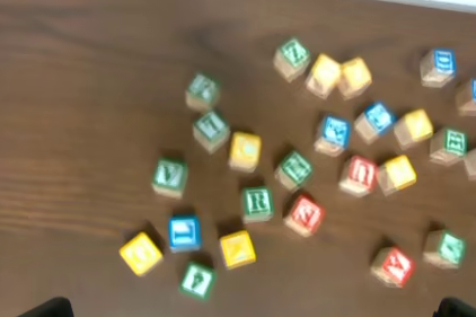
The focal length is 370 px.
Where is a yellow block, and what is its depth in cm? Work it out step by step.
Location: (141, 255)
Edge pixels: (130, 240), (151, 267)
Span in the image = sqrt((151 - 130)**2 + (267 - 240)**2) = 34 px
True span ~ 3.5 cm
Distance from the camera = focal length * true span / span in the image = 370 * 3.5 / 34 = 38.1 cm
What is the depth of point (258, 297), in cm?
39.8
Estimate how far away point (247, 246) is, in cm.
37.8
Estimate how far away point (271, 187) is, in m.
0.43
